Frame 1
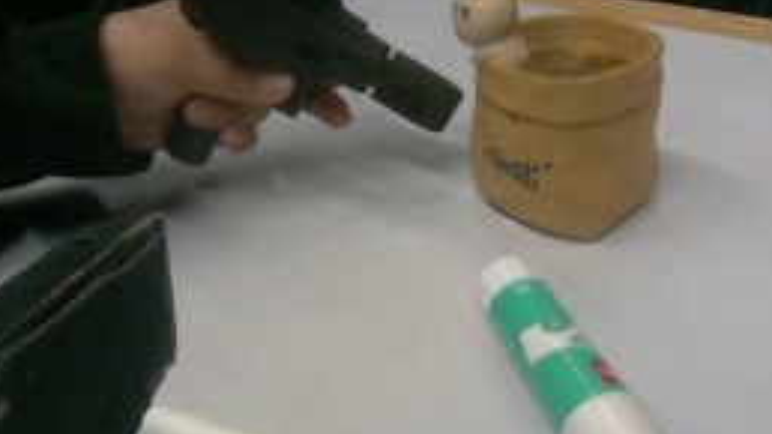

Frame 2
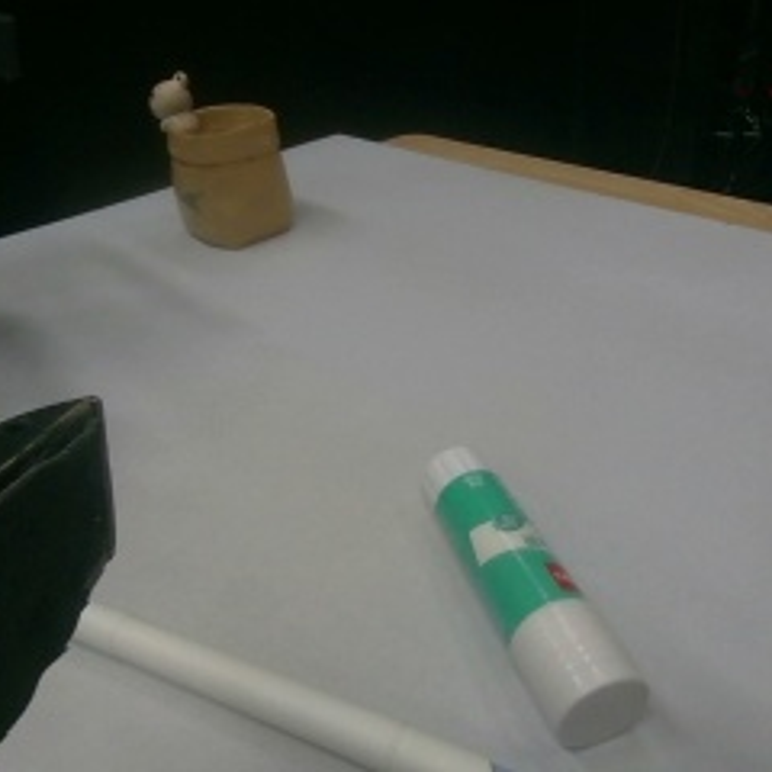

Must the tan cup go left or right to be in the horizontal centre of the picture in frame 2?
right

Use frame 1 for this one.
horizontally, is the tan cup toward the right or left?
right

